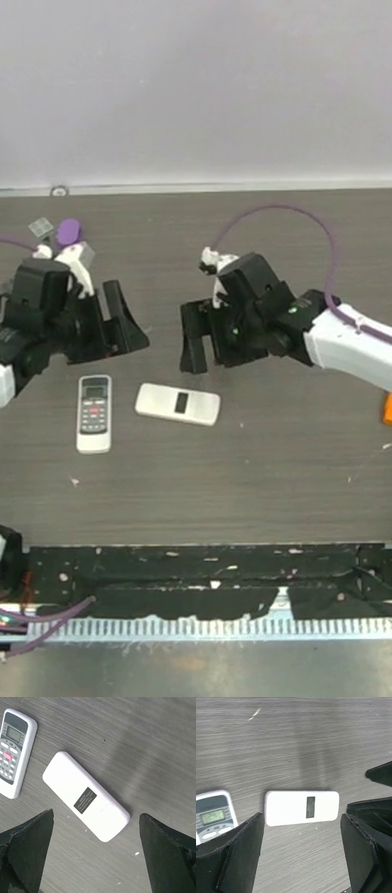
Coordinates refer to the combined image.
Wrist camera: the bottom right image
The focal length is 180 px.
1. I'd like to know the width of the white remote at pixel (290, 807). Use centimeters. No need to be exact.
5 centimeters
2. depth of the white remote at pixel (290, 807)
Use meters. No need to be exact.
0.28 meters
